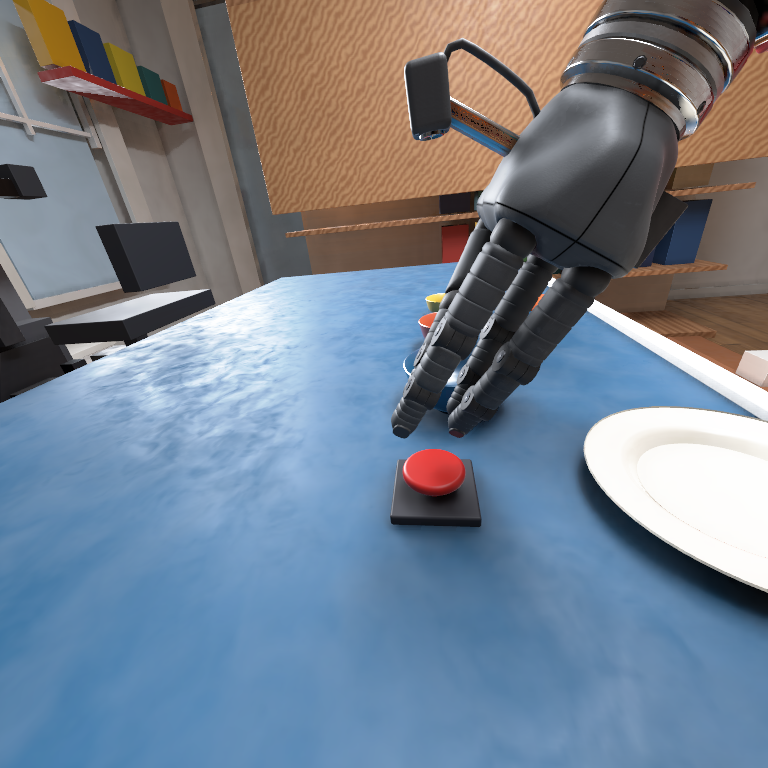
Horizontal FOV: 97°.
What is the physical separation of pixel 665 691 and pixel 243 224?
376.5 centimetres

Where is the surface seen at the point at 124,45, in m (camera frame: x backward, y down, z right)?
(-2.757, -2.781, -2.132)

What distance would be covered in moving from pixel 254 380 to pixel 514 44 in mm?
2348

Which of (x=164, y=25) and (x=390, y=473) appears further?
(x=164, y=25)

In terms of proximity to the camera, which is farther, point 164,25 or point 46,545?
point 164,25

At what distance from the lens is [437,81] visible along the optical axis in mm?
139

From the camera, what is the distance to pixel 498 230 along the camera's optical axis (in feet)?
0.46

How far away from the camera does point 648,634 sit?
163 millimetres

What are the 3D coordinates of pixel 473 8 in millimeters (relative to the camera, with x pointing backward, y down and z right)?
(-1715, -1919, 457)

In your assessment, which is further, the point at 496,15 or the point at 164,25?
the point at 164,25

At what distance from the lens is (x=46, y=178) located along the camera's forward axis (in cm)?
208.1

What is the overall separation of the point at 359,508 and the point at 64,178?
124.65 inches

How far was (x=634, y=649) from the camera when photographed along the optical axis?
159mm

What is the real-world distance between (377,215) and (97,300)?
7.207 ft

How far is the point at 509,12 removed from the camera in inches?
67.19

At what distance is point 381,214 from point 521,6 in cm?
135.4

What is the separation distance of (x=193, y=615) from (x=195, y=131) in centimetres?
405.7

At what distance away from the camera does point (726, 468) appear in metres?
0.25

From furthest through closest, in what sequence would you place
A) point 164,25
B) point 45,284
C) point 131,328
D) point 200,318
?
point 164,25 → point 45,284 → point 200,318 → point 131,328

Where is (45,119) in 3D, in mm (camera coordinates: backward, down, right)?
(-2087, -1645, -2105)

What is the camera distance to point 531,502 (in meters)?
0.24

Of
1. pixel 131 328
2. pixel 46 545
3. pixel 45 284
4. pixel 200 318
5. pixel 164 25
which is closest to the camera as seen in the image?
pixel 46 545

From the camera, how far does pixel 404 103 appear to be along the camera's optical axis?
1922 millimetres
